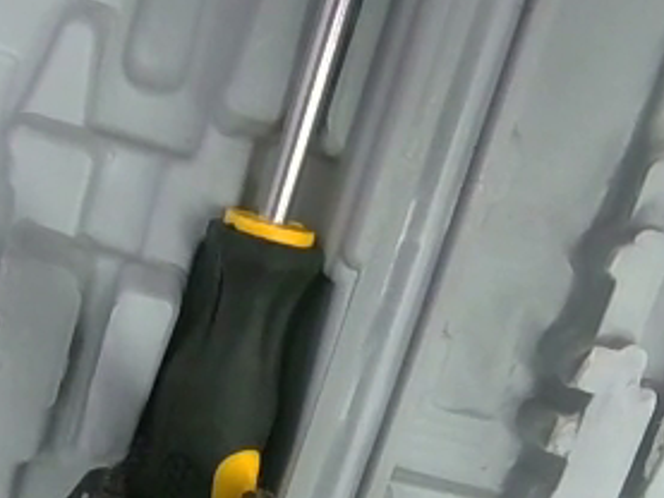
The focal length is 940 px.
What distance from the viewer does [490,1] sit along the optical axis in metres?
0.146

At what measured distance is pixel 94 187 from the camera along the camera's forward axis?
143 mm

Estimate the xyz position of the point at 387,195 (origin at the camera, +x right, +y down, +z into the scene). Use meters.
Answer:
(0.008, -0.007, 0.142)

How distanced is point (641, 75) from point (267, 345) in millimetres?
78

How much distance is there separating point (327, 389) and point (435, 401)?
2.8 centimetres

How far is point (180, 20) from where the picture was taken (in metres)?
0.148

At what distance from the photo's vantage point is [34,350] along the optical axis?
13.9 cm

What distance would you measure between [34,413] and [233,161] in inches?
1.96

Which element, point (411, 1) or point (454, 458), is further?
point (454, 458)

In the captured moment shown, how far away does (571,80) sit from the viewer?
16.4cm

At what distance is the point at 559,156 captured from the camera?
16.5cm

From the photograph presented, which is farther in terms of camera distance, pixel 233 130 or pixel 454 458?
pixel 454 458

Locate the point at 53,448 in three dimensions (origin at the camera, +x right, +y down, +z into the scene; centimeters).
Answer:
(-4.5, 3.2, 14.5)

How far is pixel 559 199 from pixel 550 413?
36mm

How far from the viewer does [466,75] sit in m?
0.144

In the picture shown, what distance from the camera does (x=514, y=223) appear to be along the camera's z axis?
0.536ft

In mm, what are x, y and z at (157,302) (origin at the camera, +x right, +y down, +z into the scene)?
(-27, 8, 142)

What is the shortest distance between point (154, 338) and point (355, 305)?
31 mm

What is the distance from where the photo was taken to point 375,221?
0.142m

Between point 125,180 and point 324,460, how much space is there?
2.10 inches
